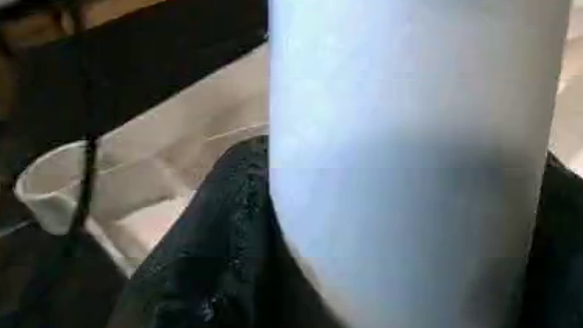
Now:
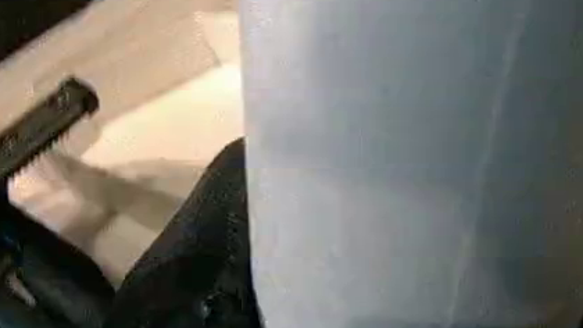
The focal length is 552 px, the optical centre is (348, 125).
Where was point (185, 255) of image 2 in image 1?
on the gripper
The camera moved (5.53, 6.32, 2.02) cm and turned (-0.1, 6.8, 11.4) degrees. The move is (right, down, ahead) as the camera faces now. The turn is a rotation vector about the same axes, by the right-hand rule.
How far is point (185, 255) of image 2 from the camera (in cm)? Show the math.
Match in image 1: it moves with the camera, so can't triangulate
Estimated depth ≈ 6.7 cm
